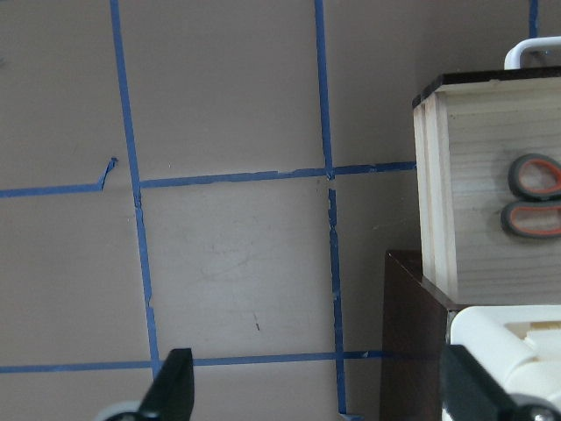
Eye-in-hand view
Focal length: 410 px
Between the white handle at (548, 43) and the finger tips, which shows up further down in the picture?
the finger tips
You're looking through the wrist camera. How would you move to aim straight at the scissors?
right by 22.4 cm; up by 2.9 cm
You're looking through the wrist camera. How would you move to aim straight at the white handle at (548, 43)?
right by 26.5 cm; up by 20.5 cm
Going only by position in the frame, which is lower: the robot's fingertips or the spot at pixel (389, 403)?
the spot at pixel (389, 403)
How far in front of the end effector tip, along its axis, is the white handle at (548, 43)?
28.2 cm
